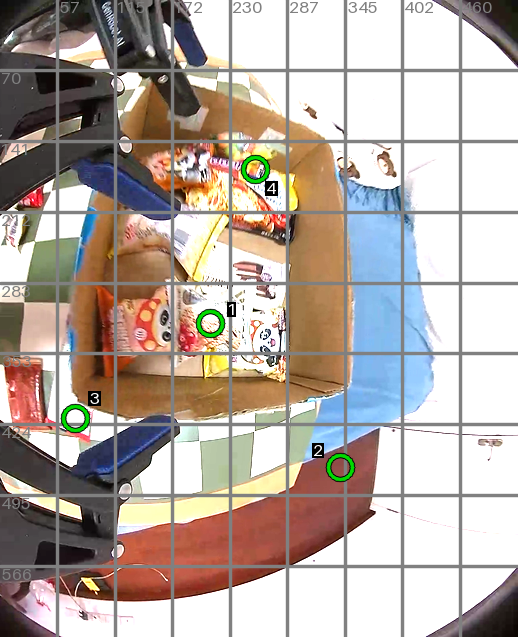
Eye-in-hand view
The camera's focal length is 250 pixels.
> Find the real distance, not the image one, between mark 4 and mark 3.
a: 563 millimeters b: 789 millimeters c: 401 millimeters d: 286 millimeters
c
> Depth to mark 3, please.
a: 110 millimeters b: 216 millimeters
b
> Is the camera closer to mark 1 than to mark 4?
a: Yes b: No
a
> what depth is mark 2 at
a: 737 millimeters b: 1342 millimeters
b
